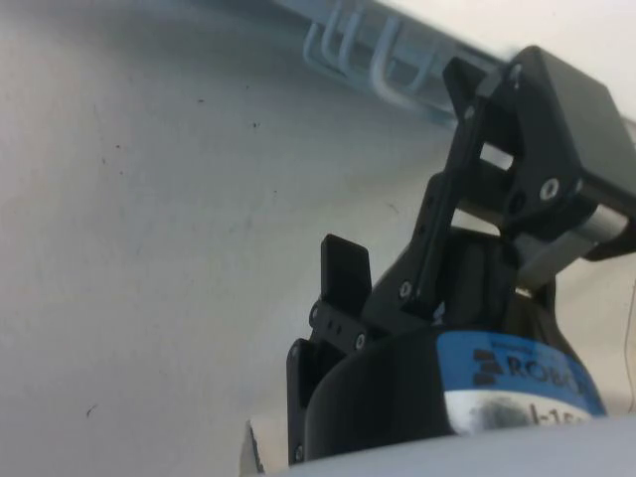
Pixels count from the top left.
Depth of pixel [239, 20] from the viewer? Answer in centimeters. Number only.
47.0
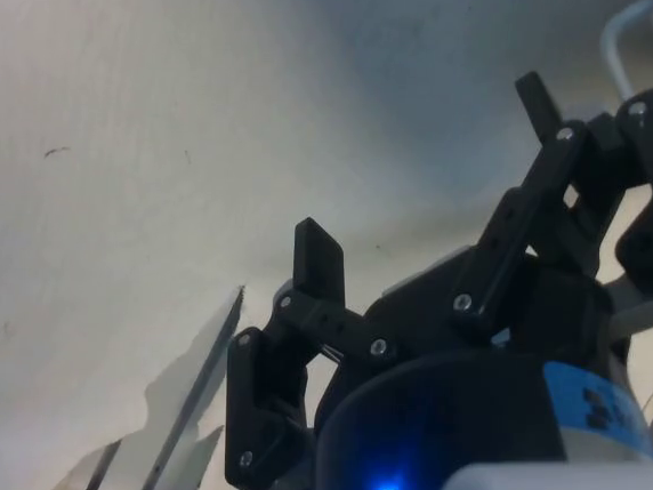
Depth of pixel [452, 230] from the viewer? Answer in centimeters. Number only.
51.9
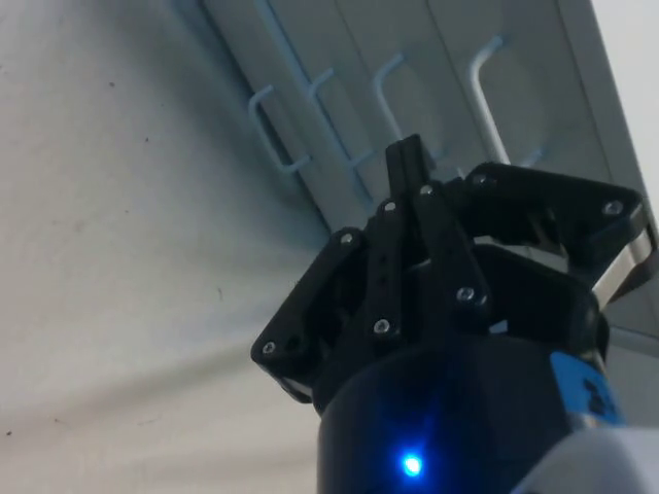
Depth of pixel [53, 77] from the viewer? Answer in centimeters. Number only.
46.0
